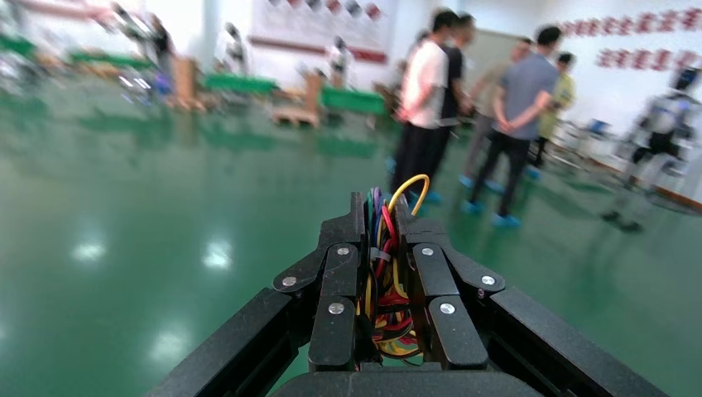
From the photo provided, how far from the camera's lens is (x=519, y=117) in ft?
8.437

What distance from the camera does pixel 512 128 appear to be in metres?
2.634
